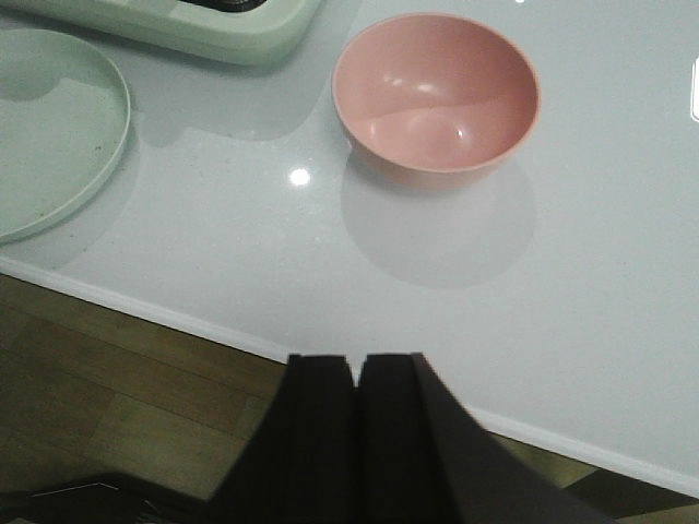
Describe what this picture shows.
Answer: A dark gripper reaches in from the bottom toward a glossy white table holding a pink bowl, a pale green plate and part of a pale green object, with a wood-look floor below.
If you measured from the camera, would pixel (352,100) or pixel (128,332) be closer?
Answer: pixel (352,100)
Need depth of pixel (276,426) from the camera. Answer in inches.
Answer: about 3.4 inches
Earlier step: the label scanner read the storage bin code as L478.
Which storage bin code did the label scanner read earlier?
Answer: The label scanner read the storage bin code L478.
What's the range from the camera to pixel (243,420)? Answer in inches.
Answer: about 42.9 inches
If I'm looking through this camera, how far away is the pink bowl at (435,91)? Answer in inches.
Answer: about 15.5 inches
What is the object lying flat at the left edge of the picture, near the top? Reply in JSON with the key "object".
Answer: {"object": "pale green plate"}
